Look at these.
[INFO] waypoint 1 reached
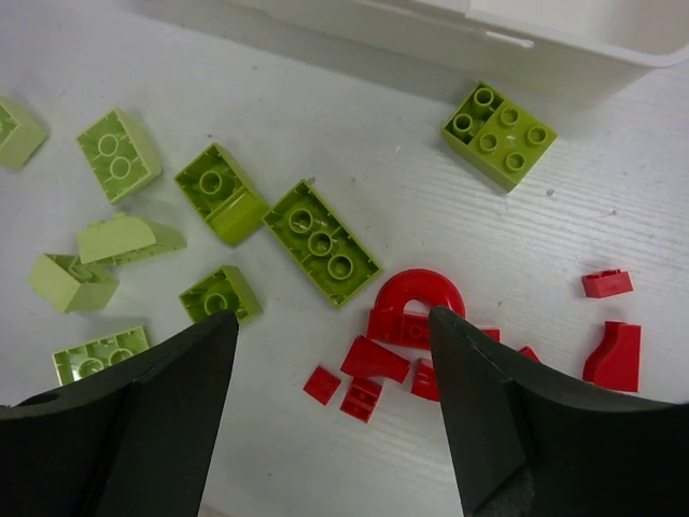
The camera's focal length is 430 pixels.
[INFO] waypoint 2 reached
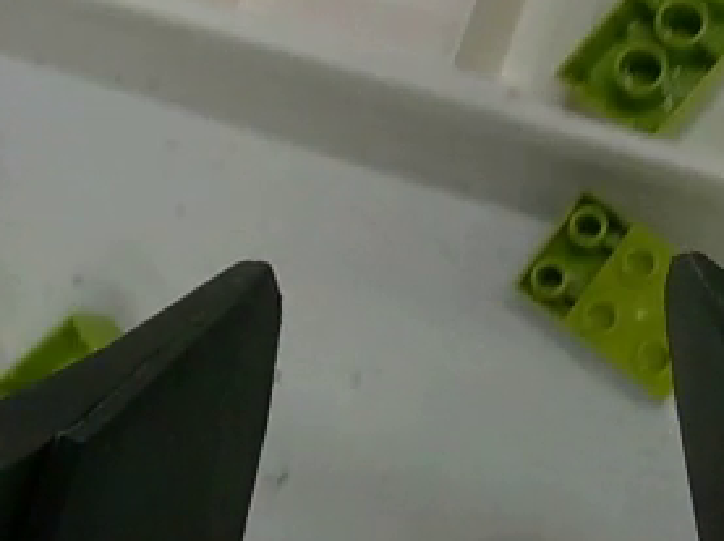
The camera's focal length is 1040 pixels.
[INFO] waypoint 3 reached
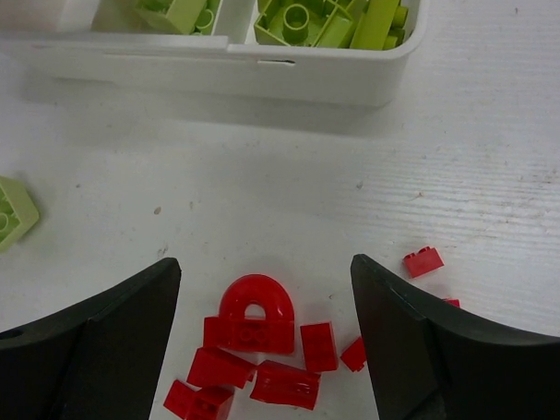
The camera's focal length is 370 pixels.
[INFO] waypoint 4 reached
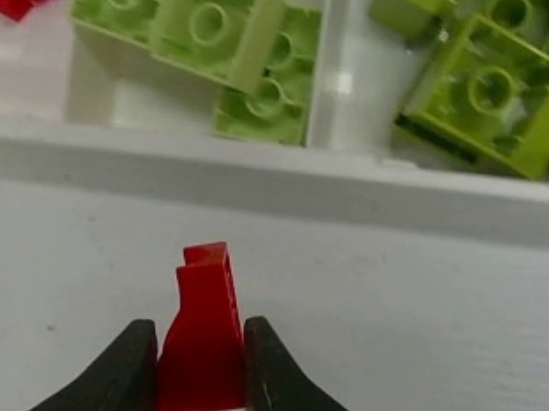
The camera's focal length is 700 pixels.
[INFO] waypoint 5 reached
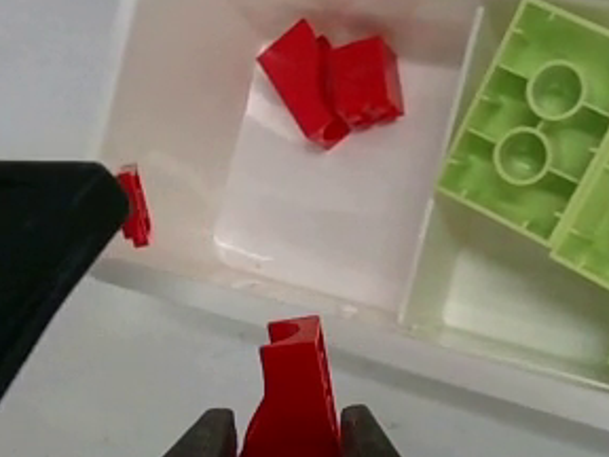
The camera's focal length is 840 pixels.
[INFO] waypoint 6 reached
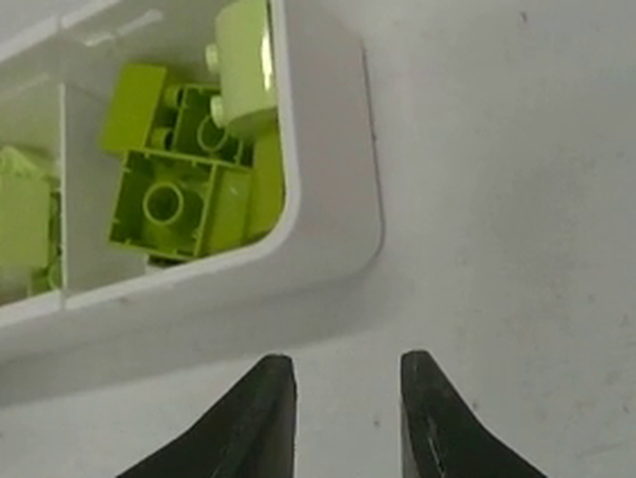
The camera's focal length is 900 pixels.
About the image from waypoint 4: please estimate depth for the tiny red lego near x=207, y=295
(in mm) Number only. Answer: 141
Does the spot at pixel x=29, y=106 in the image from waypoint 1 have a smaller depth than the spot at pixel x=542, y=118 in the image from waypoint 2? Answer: No
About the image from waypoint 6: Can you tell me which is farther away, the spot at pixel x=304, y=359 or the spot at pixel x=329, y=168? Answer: spot at pixel x=304, y=359
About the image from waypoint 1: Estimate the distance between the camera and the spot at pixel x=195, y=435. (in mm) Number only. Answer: 110
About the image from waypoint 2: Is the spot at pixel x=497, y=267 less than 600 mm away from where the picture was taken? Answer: Yes
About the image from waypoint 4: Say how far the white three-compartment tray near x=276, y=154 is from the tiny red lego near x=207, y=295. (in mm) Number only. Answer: 68
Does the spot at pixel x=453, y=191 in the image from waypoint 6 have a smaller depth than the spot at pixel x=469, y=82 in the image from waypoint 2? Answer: No
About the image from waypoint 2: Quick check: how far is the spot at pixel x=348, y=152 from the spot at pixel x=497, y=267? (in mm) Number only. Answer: 56
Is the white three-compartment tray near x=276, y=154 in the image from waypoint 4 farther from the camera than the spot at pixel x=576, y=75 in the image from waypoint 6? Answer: No
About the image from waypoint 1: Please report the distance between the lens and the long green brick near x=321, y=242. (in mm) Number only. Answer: 227
